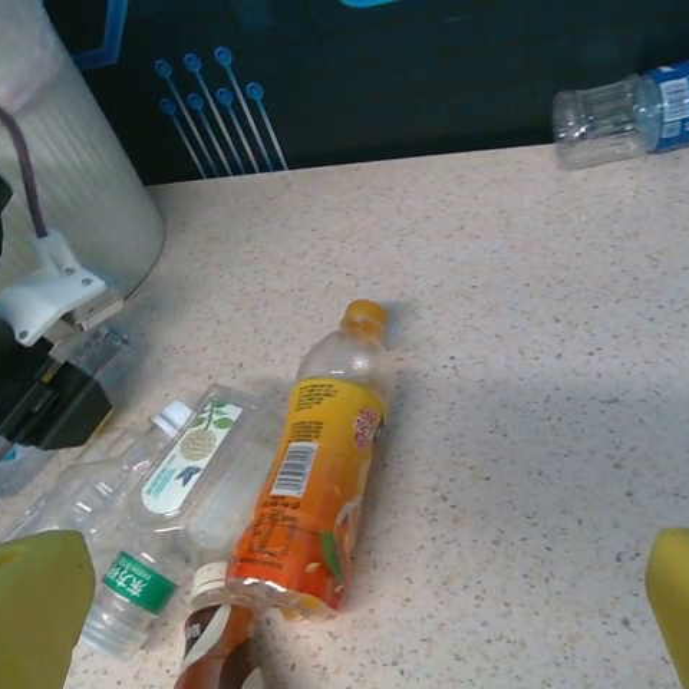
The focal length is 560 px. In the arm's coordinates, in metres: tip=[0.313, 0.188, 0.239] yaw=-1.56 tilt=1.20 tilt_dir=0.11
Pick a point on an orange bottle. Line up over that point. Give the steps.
Orange bottle: at (315, 481)
Going straight down, the gripper lands: below the image
Offset right in the image: about -0.073 m
Offset up in the image: about 0.113 m
Image right, in the arm's axes = (cos(yaw), sin(yaw)) = (cos(-1.56), sin(-1.56)) = (0.011, -1.000)
Image up, in the arm's axes = (-sin(yaw), cos(yaw)) = (1.000, 0.011)
Move = offset right * image right + offset up * image up = -0.073 * (0.011, -1.000) + 0.113 * (1.000, 0.011) = (0.112, 0.074) m
Target = tip + move = (0.313, 0.188) + (0.112, 0.074) = (0.425, 0.262) m
Distance to move = sqrt(0.112^2 + 0.074^2) = 0.134 m
Already lined up (within 0.02 m)? 0.134 >= 0.02, so no
